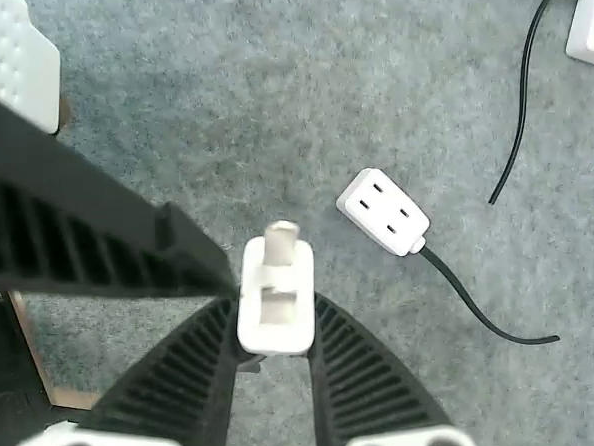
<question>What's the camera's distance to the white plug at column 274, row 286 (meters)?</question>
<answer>0.10 meters.</answer>
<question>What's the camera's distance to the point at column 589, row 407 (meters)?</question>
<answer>0.31 meters.</answer>
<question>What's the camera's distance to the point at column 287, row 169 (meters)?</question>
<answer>0.26 meters.</answer>
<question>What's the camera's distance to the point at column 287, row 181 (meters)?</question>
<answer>0.26 meters.</answer>
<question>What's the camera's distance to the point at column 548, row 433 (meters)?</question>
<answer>0.31 meters.</answer>
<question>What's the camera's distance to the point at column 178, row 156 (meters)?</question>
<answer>0.25 meters.</answer>
